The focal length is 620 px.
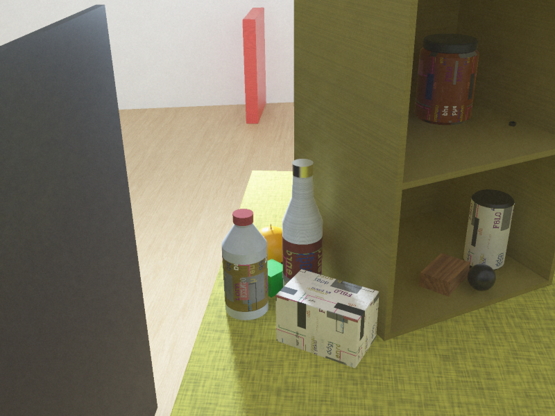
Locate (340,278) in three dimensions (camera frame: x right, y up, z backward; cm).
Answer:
(9.8, -11.0, -97.2)

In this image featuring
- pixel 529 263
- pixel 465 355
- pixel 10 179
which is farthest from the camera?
pixel 529 263

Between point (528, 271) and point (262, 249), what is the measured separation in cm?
45.8

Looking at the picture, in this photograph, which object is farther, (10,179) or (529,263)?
(529,263)

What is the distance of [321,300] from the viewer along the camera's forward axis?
0.840 meters

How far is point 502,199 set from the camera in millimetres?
994

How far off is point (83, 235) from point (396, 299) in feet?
2.118

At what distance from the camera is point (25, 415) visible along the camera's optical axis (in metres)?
1.031

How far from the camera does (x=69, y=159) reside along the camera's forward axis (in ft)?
3.846

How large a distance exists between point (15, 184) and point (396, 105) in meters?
0.606

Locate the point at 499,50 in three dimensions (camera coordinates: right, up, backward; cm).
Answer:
(35.5, 25.1, -99.6)

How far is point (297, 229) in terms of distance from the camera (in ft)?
2.940

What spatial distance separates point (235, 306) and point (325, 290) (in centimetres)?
14.9

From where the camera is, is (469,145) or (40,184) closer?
(469,145)

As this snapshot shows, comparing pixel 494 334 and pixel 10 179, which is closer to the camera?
pixel 494 334

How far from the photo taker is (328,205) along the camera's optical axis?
958 millimetres

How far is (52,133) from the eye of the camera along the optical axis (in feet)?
3.601

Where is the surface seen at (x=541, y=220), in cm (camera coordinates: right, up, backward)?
(41.9, -1.9, -98.8)

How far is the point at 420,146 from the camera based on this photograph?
895 millimetres

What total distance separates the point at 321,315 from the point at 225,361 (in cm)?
14.8

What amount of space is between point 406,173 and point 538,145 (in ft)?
0.746

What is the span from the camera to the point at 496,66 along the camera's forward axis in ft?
3.310

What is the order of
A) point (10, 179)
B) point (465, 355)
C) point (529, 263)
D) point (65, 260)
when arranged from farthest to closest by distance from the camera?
point (65, 260)
point (529, 263)
point (10, 179)
point (465, 355)
